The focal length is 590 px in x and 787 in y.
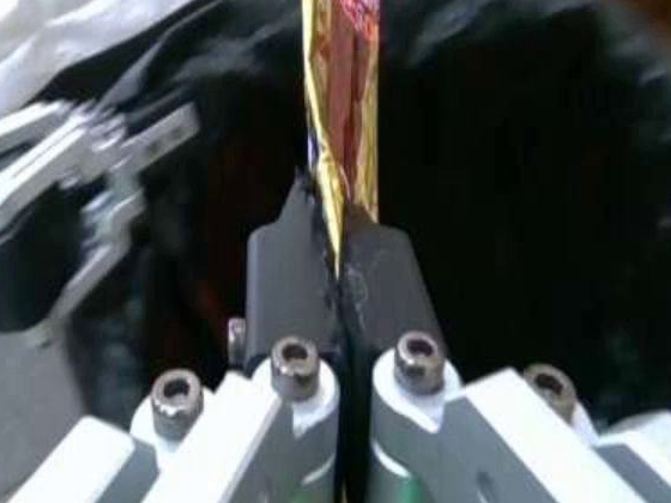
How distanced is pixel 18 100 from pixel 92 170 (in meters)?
0.359

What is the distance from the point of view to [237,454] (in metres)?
0.074

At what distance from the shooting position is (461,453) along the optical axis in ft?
0.279

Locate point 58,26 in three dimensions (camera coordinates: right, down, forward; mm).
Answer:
(-246, -149, 485)

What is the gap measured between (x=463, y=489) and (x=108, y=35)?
20.30 inches

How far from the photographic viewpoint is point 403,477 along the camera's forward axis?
0.308ft

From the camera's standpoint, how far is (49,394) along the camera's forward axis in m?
0.634

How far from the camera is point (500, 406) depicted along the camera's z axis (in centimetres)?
8.1

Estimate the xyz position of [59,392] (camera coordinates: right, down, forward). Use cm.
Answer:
(-31.7, 12.1, 64.0)

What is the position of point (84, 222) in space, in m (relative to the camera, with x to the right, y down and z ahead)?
(-0.089, -0.008, 0.198)

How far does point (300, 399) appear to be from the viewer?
92mm

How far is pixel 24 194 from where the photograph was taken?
0.177 meters

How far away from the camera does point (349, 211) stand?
12.6cm

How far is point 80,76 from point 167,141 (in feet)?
1.203

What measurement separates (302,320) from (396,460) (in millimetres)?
23

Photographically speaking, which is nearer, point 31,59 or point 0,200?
point 0,200

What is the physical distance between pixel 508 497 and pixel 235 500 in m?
0.035

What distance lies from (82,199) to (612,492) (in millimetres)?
178

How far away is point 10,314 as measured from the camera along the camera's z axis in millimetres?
178
